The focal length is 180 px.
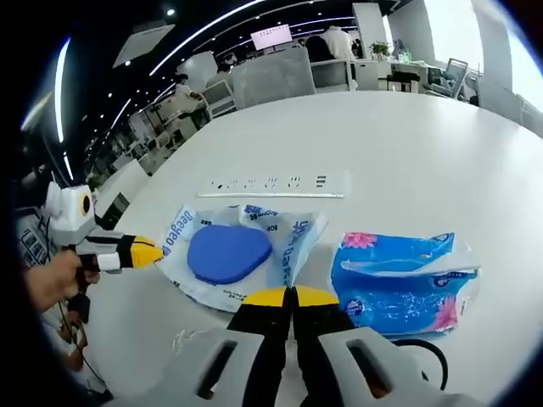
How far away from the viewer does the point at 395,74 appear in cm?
158.6

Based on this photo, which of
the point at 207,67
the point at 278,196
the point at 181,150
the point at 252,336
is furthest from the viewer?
the point at 207,67

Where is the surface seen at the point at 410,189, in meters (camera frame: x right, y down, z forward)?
(0.185, -0.027, 0.226)

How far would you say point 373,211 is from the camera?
0.222 meters

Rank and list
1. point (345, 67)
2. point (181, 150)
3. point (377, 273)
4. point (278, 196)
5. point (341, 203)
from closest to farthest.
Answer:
point (377, 273) < point (341, 203) < point (278, 196) < point (181, 150) < point (345, 67)

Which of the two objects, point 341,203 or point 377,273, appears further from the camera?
point 341,203

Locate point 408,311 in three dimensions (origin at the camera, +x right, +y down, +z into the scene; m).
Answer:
(0.101, 0.087, 0.106)

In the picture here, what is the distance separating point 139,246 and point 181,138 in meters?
4.732

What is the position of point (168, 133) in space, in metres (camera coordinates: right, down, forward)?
(-2.971, -1.831, 3.472)

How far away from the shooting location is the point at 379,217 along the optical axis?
21.4 cm

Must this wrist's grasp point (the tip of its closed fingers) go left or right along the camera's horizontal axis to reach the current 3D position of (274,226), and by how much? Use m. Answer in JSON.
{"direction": "left", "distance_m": 0.025}

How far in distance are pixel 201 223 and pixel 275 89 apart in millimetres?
866

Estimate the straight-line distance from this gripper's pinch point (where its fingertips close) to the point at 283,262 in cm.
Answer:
3.1

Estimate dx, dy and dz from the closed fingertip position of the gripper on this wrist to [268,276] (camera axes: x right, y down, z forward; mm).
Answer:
(-30, 11, 33)

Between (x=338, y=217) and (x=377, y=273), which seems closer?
(x=377, y=273)

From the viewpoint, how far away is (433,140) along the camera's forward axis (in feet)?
0.942

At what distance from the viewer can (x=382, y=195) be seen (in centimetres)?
23.5

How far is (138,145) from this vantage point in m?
3.436

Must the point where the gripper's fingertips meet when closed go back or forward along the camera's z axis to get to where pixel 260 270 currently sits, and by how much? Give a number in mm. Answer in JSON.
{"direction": "forward", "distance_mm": 41}

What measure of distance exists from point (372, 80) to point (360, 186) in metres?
2.891

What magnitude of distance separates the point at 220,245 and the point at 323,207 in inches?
5.79

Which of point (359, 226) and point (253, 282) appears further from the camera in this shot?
point (359, 226)

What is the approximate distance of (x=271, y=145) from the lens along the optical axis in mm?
426

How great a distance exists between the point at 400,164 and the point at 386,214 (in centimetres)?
11.9

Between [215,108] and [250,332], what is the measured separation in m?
2.948

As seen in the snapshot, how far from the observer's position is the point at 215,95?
7.012 feet

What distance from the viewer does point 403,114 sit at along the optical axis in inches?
15.46
